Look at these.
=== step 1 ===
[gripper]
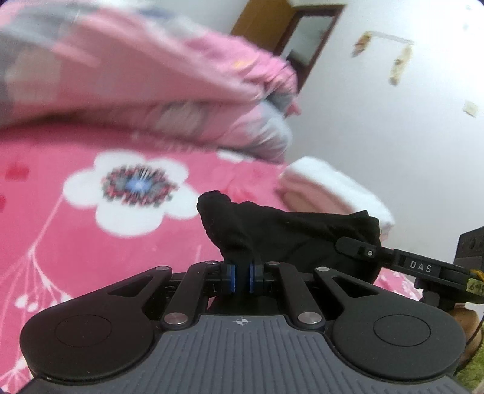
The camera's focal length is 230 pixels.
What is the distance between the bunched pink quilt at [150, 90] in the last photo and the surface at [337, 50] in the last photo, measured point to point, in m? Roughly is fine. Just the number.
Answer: 1.93
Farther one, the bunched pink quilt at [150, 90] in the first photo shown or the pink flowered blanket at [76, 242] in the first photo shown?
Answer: bunched pink quilt
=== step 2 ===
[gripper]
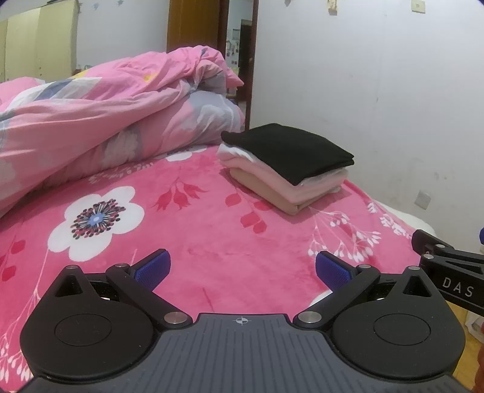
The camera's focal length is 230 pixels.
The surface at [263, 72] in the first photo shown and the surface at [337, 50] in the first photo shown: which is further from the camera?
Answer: surface at [337, 50] in the first photo shown
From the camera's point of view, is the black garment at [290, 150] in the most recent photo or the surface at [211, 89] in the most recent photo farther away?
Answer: surface at [211, 89] in the most recent photo
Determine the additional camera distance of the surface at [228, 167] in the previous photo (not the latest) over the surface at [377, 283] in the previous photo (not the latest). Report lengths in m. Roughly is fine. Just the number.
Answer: 0.19
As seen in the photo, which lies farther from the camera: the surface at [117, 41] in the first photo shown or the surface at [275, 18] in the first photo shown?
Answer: surface at [275, 18] in the first photo shown
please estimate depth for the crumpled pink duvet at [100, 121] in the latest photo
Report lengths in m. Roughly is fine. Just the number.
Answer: 0.47
